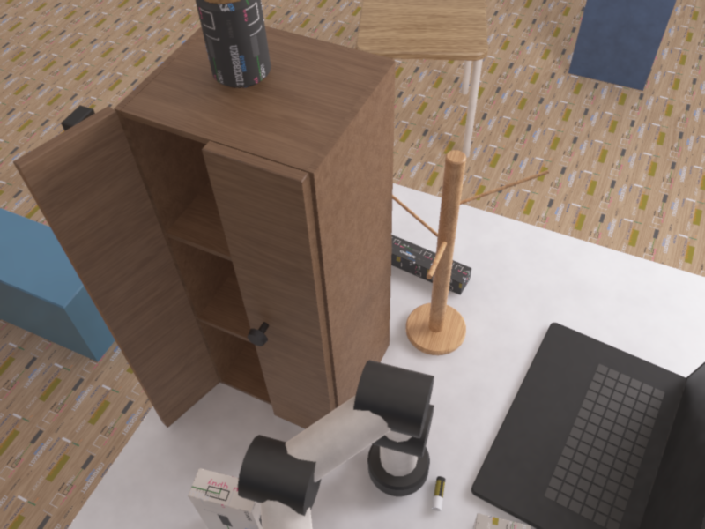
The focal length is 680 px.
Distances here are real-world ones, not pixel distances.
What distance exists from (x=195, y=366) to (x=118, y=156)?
0.445 metres

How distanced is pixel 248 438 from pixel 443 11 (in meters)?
1.794

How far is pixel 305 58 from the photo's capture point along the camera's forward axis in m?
0.765

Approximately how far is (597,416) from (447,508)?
0.292m

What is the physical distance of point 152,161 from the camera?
0.797 meters

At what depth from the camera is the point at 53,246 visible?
6.524 ft

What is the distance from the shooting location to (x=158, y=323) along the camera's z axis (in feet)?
3.166

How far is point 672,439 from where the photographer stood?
3.455 ft

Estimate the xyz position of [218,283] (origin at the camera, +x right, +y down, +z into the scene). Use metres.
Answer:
(-0.207, 0.029, 1.048)

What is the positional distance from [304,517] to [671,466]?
568 mm

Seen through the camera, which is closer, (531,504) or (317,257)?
(317,257)

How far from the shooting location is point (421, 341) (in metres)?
1.209

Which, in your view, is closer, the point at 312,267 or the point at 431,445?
the point at 312,267

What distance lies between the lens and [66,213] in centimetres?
74.2

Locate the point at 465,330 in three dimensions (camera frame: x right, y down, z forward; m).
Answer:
(0.203, 0.118, 1.223)

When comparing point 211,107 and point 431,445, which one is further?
point 431,445

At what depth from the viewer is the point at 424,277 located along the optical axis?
4.281 ft
